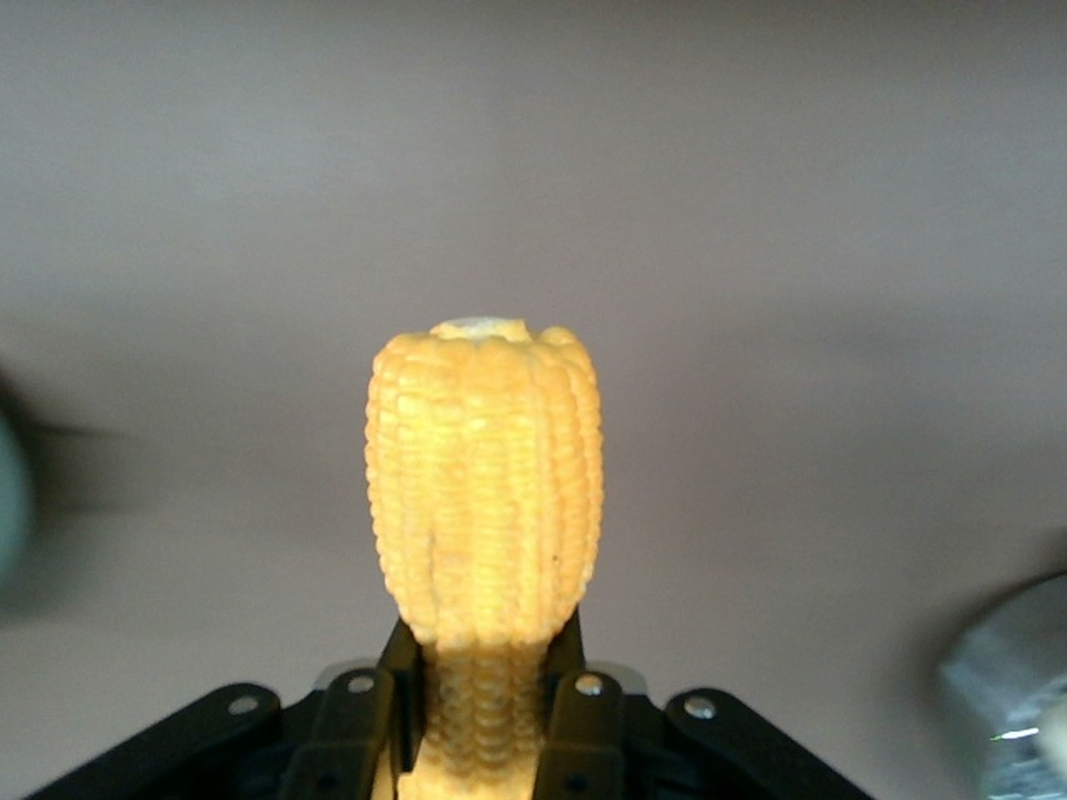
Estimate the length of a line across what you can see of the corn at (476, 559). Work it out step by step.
Actual size ~ 4.4 cm
Edge pixels: (380, 562), (594, 556)
Apparent size = sqrt((594 - 380)**2 + (562 - 556)**2) = 214 px
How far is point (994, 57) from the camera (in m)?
0.386
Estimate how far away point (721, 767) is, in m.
0.097
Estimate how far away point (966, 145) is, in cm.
40.0
